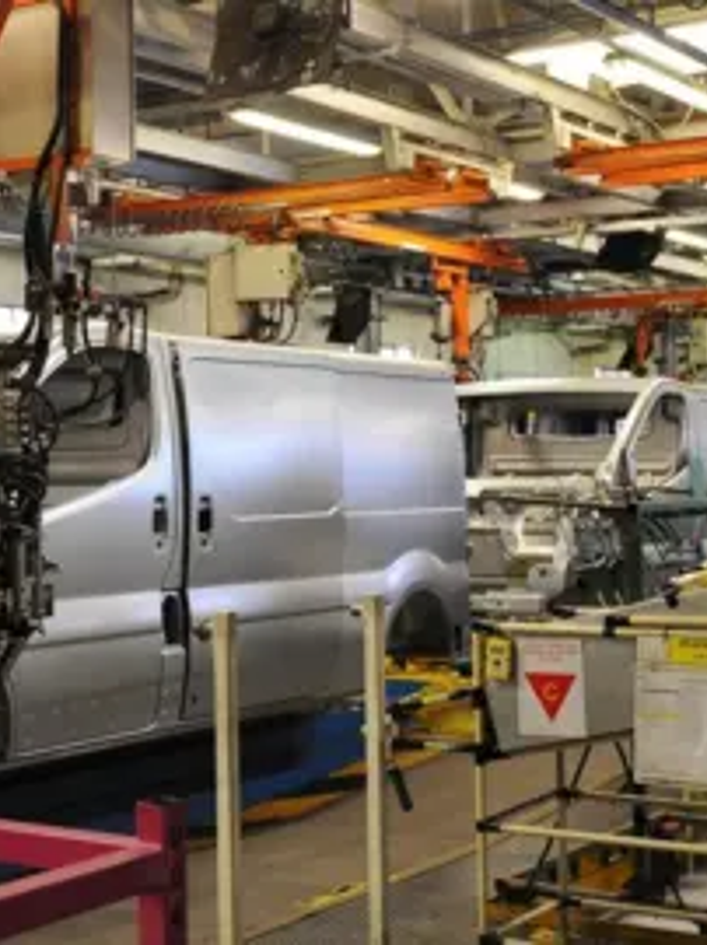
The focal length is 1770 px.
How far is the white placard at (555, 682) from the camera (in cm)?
473.4
